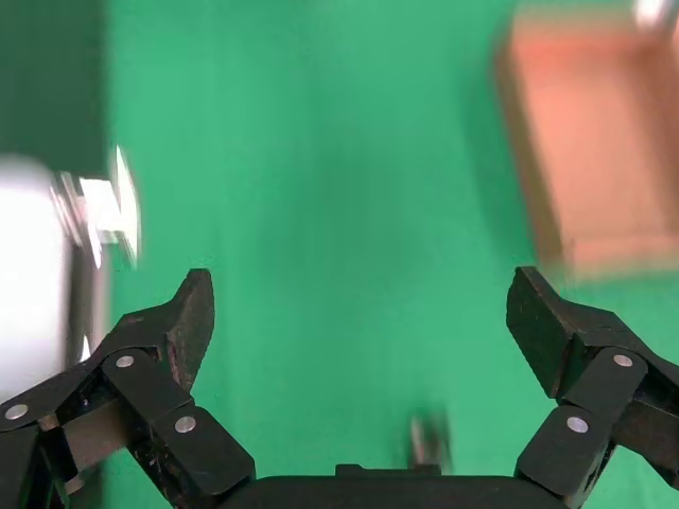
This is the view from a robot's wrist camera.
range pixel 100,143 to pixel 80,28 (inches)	4.3
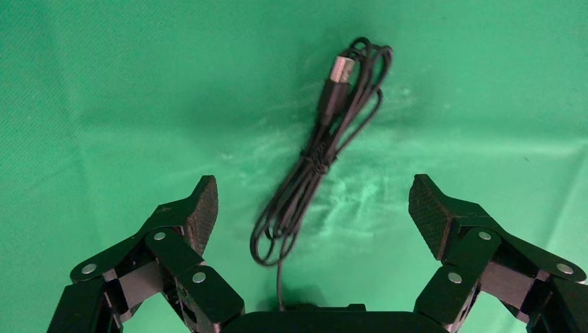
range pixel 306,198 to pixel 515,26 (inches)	5.9
